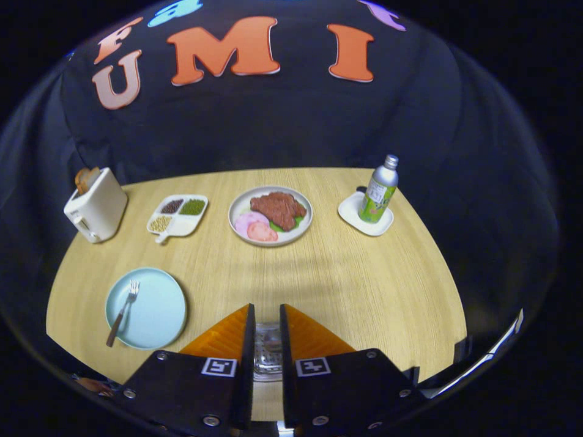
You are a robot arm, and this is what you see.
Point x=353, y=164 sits 748 mm from the camera.
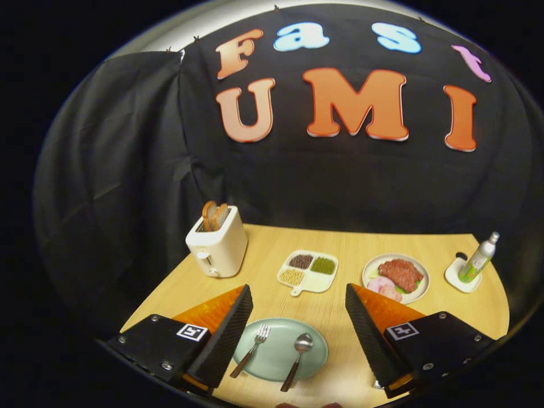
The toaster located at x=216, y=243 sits 470 mm from the camera.
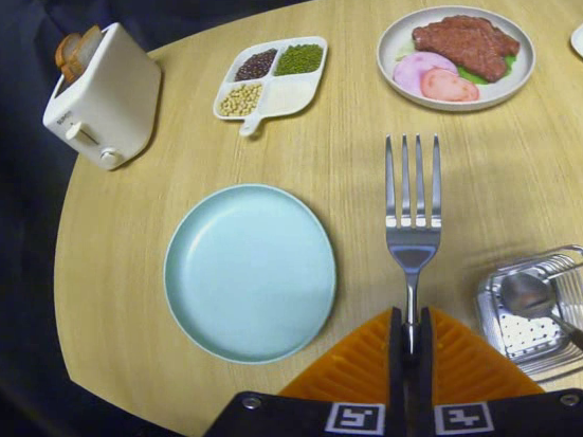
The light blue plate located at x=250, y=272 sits 371 mm from the camera.
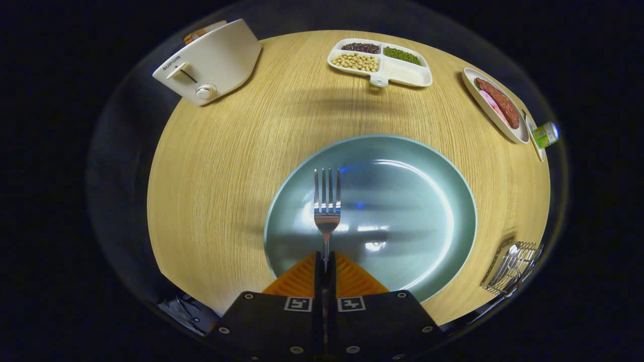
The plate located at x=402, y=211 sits 151 mm from the camera.
